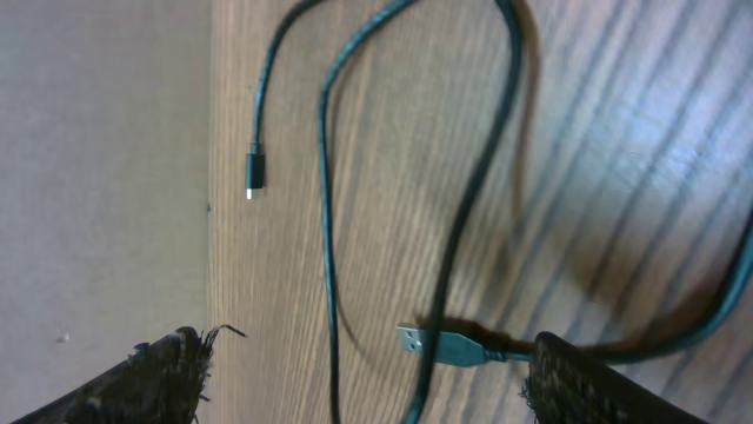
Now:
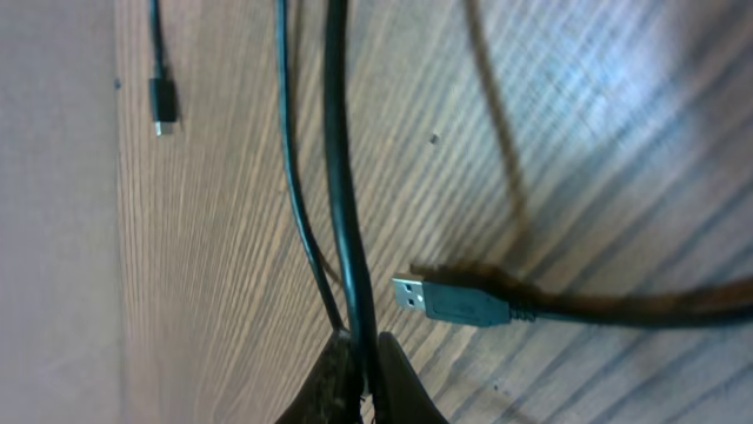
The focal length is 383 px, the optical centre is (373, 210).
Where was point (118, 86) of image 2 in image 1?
[208, 210]
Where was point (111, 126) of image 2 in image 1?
[203, 240]
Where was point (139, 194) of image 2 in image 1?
[221, 292]
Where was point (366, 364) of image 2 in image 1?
on the gripper
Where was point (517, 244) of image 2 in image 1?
[484, 298]
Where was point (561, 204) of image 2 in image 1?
[506, 262]
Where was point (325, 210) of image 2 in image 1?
[352, 288]
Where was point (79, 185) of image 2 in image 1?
[179, 288]
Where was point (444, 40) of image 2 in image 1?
[410, 157]
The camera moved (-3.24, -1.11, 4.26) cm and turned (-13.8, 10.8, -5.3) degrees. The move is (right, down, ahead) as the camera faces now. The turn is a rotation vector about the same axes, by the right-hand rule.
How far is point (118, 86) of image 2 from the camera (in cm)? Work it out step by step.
In image 1: (208, 210)
Lens distortion: small
Corrected for the turn = (208, 210) rotated by (13.8, -10.8, 5.3) degrees = (110, 89)
Disparity in x = 110 − 118 = -8 px, too small to triangulate
Estimated depth ≈ 24.6 cm
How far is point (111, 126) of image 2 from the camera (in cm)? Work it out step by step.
In image 1: (203, 240)
Lens distortion: small
Corrected for the turn = (203, 240) rotated by (13.8, -10.8, 5.3) degrees = (106, 123)
Disparity in x = 106 − 111 = -5 px, too small to triangulate
Estimated depth ≈ 26.4 cm
